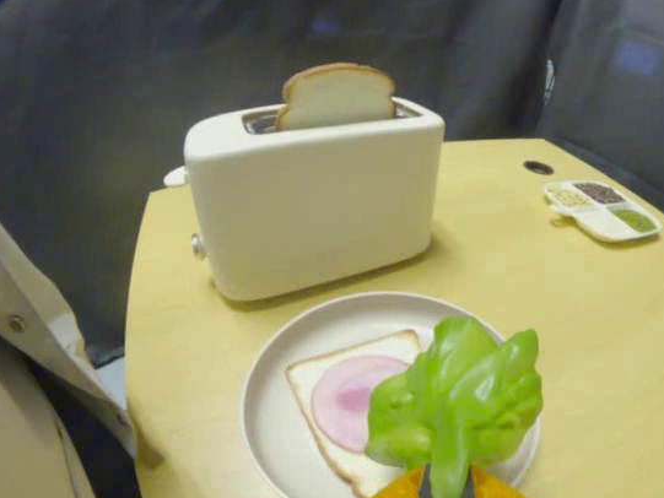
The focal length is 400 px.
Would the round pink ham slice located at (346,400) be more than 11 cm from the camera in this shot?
yes
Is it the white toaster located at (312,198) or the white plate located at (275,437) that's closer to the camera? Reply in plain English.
The nearer one is the white plate.
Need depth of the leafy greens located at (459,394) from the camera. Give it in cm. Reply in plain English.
That's 13.8 cm.
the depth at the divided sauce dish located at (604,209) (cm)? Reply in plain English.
46.5 cm.
